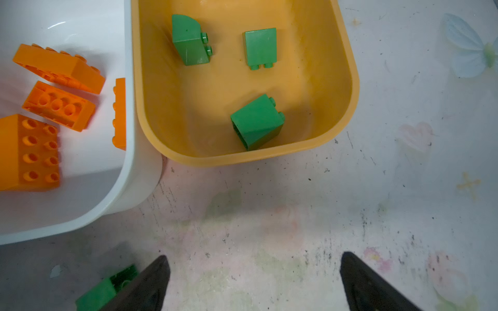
Query: Taking the orange oblong plastic brick at (49, 101) as zero, is the gripper's sideways error toward the camera's left or right?
[A] right
[B] left
Result: [A] right
Query: If the green cube at (256, 121) slides right in the image, does the sideways gap between it and the orange oblong plastic brick at (49, 101) get smaller?
[A] no
[B] yes
Result: [A] no
